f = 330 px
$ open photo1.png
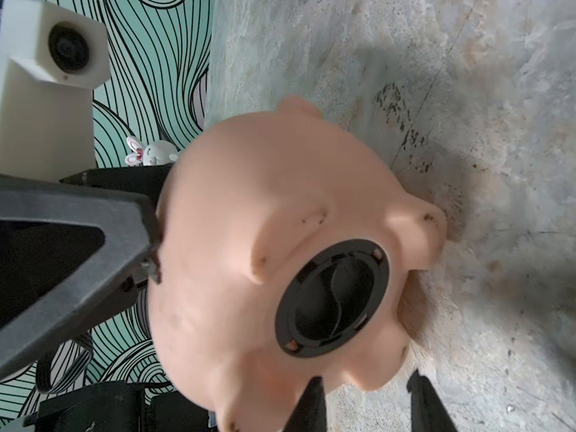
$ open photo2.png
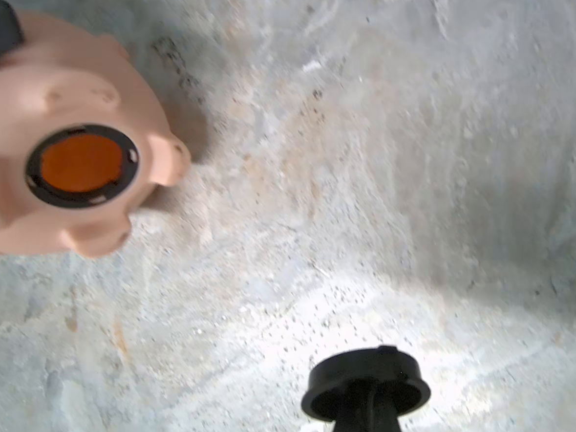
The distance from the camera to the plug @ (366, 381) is 8.9 cm.
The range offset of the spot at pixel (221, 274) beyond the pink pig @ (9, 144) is 6.5 cm.
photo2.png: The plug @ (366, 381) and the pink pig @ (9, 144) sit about 16.6 cm from each other.
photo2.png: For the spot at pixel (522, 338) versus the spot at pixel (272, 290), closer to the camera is the spot at pixel (522, 338).
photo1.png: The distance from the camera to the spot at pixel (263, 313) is 10.2 cm.
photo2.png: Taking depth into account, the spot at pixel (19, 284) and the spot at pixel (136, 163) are 16.7 cm apart.
